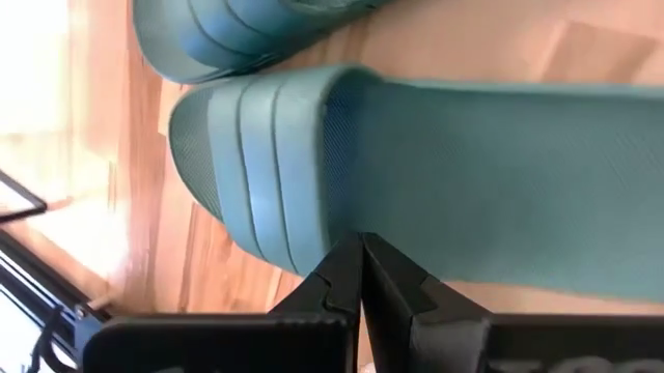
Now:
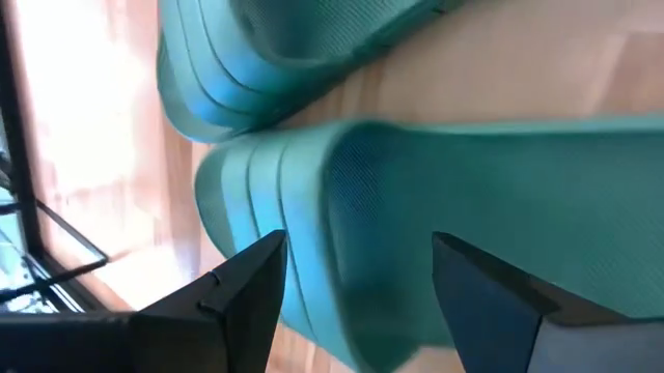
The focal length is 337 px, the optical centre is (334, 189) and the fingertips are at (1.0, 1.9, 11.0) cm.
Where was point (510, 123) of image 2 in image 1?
[473, 83]
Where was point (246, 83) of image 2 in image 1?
[246, 19]
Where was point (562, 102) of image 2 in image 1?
[516, 70]
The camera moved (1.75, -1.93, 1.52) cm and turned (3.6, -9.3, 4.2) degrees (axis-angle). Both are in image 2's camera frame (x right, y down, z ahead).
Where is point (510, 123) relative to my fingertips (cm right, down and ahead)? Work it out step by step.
Match in image 1: (473, 83)
Lens distortion: small
Corrected for the turn = (473, 83) rotated by (-3.6, 9.3, -4.2) degrees = (530, 86)
Parallax in y = 86 - 123 = -37 px
Pixels from centre = 86 - 189 = -103 px
Depth = (focal length * move down - pixels from centre * move ahead) / parallax = (337 * (-1.93) - (-103) * 1.52) / (-37) = (-650.41 - (-156.56)) / (-37) = -493.85 / (-37) = 13.3 cm
Right of the camera = (x - centre x) * depth / focal length = (510 - 334) * 13.3 / 337 = 6.9 cm
Down from the camera = (y - centre y) * depth / focal length = (123 - 189) * 13.3 / 337 = -2.6 cm
Offset = (right, down, depth) - fingertips = (6.9, -2.6, 13.3) - (1.0, 1.9, 11.0) = (5.9, -4.5, 2.3) cm
If I closed now, would that point be between the fingertips? no
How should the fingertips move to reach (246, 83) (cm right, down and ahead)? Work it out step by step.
Match in image 1: (246, 19)
Lens distortion: small
Corrected for the turn = (246, 19) rotated by (-3.6, 9.3, -4.2) degrees = (293, 54)
Parallax in x = 293 - 246 = 47 px
Pixels from centre = 293 - 334 = -41 px
Depth = (focal length * move right - pixels from centre * move ahead) / parallax = (337 * 1.75 - (-41) * 1.52) / 47 = (589.75 - (-62.32)) / 47 = 652.07 / 47 = 13.9 cm
Right of the camera = (x - centre x) * depth / focal length = (246 - 334) * 13.9 / 337 = -3.6 cm
Down from the camera = (y - centre y) * depth / focal length = (83 - 189) * 13.9 / 337 = -4.4 cm
Offset = (right, down, depth) - fingertips = (-3.6, -4.4, 13.9) - (1.0, 1.9, 11.0) = (-4.6, -6.3, 2.9) cm
If I closed now, would that point be between the fingertips? no
